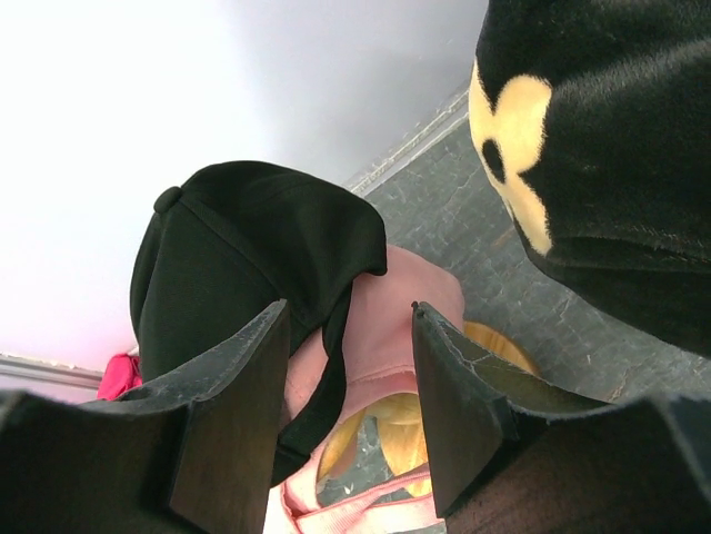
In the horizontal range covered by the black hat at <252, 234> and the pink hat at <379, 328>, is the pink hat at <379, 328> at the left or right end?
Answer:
Right.
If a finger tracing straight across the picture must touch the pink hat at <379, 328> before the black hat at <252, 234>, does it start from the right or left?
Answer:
Right.
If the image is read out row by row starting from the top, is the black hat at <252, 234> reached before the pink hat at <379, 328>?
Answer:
Yes.
